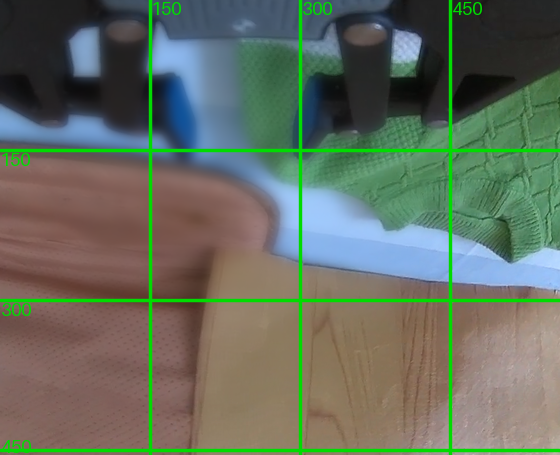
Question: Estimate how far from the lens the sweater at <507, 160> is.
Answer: approx. 23.6 cm

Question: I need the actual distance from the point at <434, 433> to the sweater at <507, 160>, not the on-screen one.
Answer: approx. 24.7 cm

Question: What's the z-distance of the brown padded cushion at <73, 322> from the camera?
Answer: approx. 32.2 cm

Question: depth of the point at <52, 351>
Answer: approx. 30.4 cm

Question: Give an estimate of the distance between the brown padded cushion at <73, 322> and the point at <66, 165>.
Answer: approx. 14.7 cm

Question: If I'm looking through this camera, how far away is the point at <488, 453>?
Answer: approx. 31.0 cm

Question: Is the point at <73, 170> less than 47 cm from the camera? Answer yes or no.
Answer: yes

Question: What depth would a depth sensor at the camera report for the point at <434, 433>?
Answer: approx. 31.9 cm

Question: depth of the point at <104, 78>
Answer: approx. 6.8 cm

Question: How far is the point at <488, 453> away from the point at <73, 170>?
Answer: approx. 44.3 cm

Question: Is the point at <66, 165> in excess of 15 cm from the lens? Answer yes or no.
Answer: yes

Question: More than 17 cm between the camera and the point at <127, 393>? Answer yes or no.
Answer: yes

